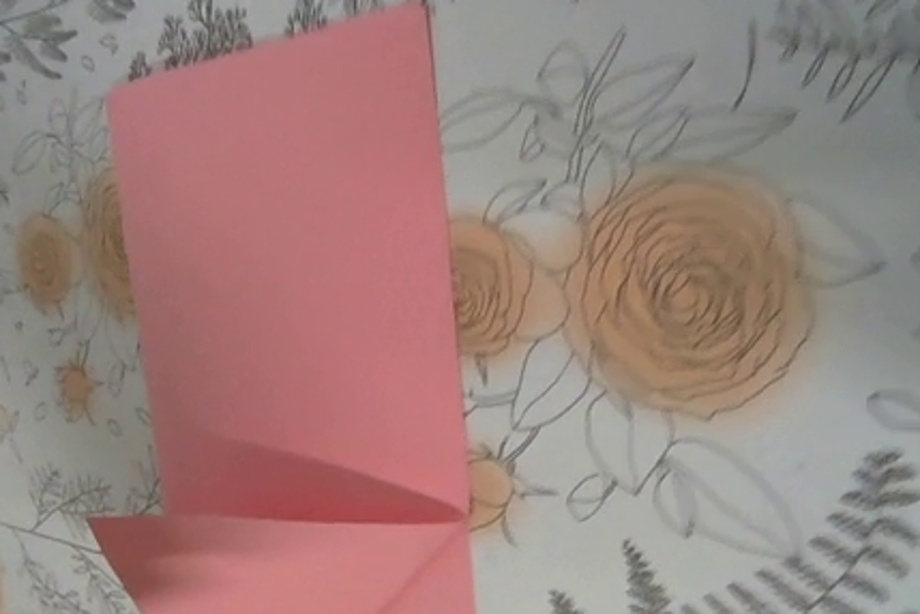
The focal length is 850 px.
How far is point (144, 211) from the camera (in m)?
0.215
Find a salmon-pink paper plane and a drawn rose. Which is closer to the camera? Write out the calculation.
Salmon-pink paper plane: at (282, 185), depth ≈ 18.4 cm
Drawn rose: at (691, 318), depth ≈ 13.5 cm
Comparison: 13.5 < 18.4
Closer: drawn rose
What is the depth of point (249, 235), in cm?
19.3
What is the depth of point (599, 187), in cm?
14.1
